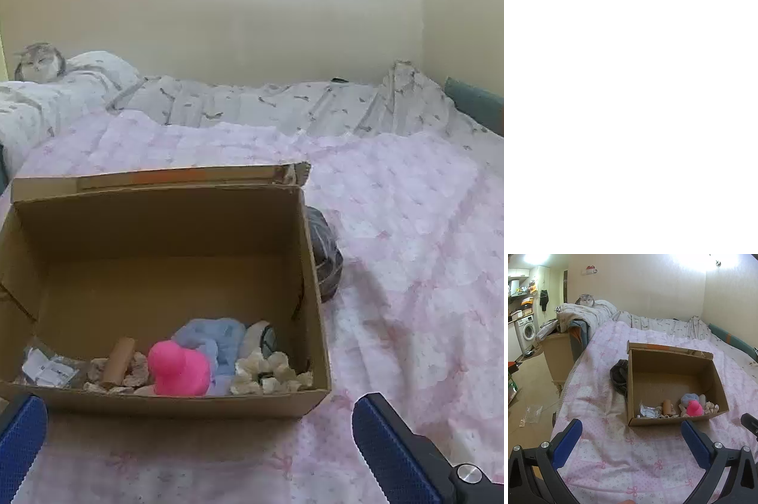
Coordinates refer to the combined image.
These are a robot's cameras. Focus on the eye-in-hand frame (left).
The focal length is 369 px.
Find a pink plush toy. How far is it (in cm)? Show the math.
Location: (179, 368)
Edges: (148, 368), (210, 368)
Apparent size = 210 - 148 = 62 px
Physical size ≈ 4.6 cm
Depth = focal length * physical size / apparent size = 369 * 4.6 / 62 = 27.4 cm
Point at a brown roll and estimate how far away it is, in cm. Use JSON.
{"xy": [119, 357], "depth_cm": 33.5}
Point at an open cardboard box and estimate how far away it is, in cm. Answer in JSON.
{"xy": [146, 261], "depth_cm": 40.6}
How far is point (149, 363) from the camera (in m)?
0.270
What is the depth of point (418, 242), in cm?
45.7
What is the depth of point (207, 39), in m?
1.396
